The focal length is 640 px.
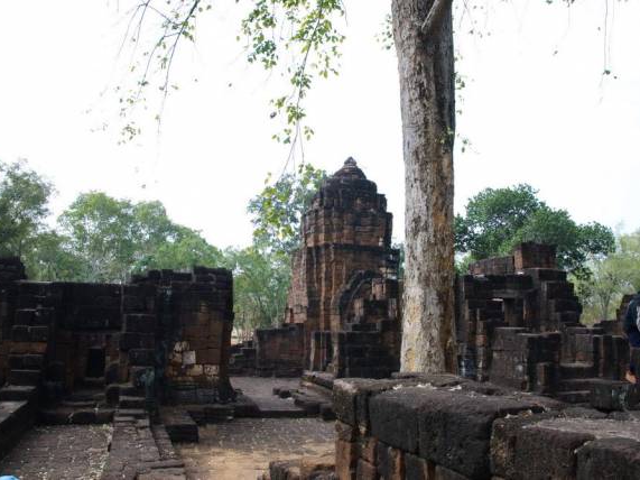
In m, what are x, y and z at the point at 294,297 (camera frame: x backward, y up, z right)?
(-26.54, -2.38, -1.06)

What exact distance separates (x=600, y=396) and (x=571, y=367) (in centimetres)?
839

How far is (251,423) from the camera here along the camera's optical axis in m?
13.4

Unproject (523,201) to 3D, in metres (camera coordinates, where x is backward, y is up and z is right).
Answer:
(-36.25, 2.18, 11.51)

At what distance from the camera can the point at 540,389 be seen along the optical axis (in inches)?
531

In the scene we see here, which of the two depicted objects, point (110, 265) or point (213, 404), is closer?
point (213, 404)

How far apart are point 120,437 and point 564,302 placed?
1473 centimetres

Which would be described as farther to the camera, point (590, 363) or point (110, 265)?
point (110, 265)

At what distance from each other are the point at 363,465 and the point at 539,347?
10254 millimetres

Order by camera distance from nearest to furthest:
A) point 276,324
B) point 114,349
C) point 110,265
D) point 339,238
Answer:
point 114,349 < point 339,238 < point 276,324 < point 110,265

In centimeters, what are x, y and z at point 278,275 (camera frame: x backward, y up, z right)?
(-4102, -225, -264)

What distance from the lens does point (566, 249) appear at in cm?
3437

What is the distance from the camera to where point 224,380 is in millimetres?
14283

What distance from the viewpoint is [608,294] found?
46.6 metres

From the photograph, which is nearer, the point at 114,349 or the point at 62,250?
the point at 114,349

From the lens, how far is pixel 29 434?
33.6ft

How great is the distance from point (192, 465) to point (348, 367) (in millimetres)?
8617

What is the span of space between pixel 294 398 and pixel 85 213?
3853cm

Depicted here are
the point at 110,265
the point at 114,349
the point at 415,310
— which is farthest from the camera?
the point at 110,265

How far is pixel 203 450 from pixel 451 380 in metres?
6.94

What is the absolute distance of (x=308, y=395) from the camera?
1647 cm

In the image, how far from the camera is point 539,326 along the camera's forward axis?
20.3m

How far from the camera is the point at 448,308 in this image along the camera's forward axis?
25.8 ft
